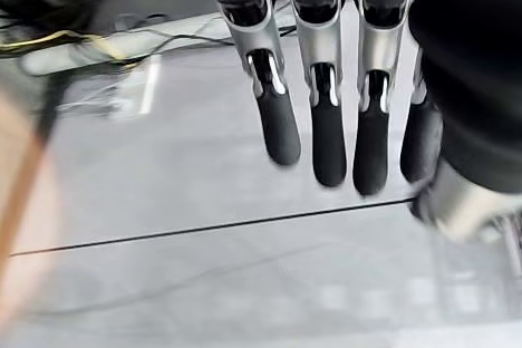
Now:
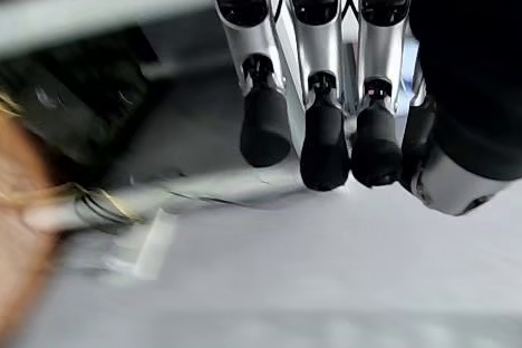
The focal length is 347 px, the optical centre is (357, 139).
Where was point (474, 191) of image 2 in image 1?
on the gripper
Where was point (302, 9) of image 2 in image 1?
on the gripper
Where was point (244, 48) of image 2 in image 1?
on the gripper
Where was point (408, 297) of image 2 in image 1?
hidden
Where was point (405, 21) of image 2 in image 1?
on the gripper
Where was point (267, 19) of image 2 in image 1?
on the gripper
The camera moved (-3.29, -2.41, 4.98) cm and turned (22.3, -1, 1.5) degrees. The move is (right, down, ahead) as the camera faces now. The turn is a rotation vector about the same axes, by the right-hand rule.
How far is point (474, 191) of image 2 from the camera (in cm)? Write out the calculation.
Match in image 1: it moves with the camera, so can't triangulate
Depth by eye ~ 9.8 cm
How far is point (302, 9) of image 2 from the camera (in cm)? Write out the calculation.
Match in image 1: it moves with the camera, so can't triangulate
Depth by eye ~ 12.5 cm
